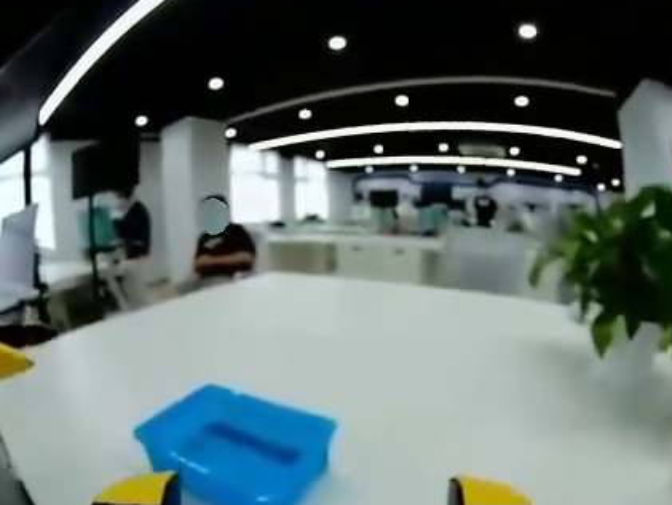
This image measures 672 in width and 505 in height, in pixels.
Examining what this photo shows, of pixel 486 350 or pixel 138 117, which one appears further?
pixel 138 117

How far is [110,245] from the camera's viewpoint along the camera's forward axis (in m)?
1.62

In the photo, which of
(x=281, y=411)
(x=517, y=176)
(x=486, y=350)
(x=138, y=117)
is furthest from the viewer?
(x=517, y=176)

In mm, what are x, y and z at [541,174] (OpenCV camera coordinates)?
(3082, -1297, 4354)

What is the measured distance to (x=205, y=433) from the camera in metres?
0.32

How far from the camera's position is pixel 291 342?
622mm

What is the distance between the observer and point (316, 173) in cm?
541.9

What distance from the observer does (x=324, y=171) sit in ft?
17.79

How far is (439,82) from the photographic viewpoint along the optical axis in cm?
331.4

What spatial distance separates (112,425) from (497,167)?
534.7cm

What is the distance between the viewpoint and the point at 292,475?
0.21m

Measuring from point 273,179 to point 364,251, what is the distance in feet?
9.71

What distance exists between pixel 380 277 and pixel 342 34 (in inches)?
86.13

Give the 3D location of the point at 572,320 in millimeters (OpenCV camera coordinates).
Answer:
(662, 153, 764)

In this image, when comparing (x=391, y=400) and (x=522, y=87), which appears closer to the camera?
(x=391, y=400)

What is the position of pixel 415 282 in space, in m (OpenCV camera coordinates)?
(0.636, 0.223, 2.640)

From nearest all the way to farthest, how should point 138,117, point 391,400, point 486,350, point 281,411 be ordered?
point 281,411
point 391,400
point 486,350
point 138,117

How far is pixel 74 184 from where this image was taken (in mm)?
1611

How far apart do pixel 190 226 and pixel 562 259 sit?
12.222 ft

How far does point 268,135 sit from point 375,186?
6.067 feet

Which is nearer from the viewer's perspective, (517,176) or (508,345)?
(508,345)

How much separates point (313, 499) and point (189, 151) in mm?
3930

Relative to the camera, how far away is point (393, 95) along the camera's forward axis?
3.86 meters
